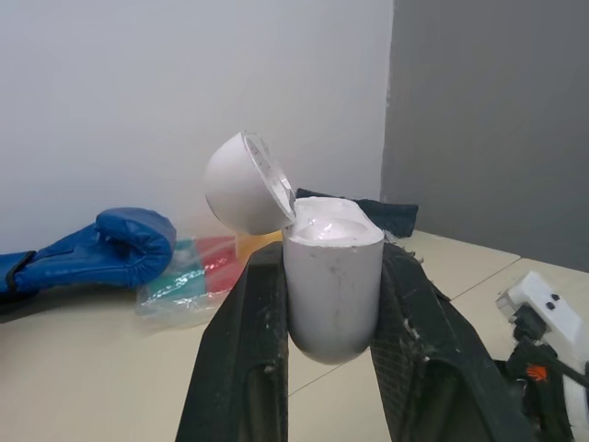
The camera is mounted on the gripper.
Q1. Checking: how far is the spot at <375, 145> from my camera right now in mm? Reply in plain English.
A1. It's about 921 mm away.

Q2. i need the depth for the spot at <3, 168>
[mm] Reply in plain English.
A2. I'd say 459 mm.

Q3. Can you tell how far the spot at <399, 168> is from the camera in mm? Reply in plain English.
A3. It's about 919 mm away.

Q4. Length of the straight line joining the spot at <414, 13> and the spot at <538, 295> in mm? Reply in plain English.
A4. Around 797 mm, point to point.

